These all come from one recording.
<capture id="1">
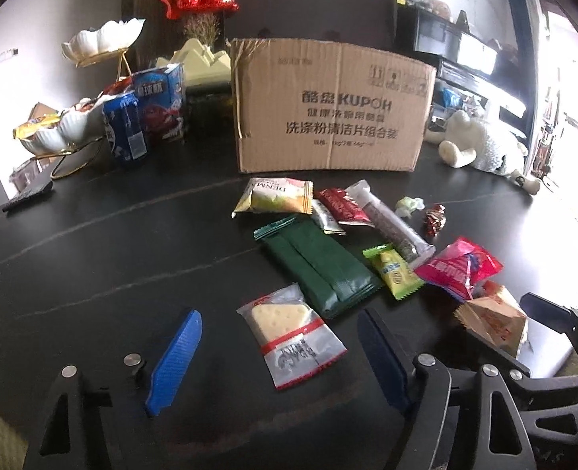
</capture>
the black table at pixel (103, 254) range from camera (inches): 7.0
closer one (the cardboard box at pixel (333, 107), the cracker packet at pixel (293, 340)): cracker packet
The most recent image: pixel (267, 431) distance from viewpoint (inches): 3.8
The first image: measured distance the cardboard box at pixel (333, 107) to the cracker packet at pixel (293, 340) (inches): 8.7
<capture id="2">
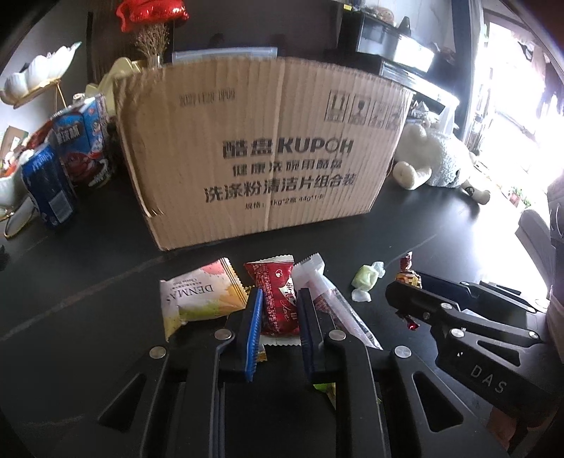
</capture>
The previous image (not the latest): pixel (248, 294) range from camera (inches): 6.3
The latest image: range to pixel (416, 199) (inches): 11.6
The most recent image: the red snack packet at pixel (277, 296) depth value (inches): 4.8
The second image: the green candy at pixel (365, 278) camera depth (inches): 6.8
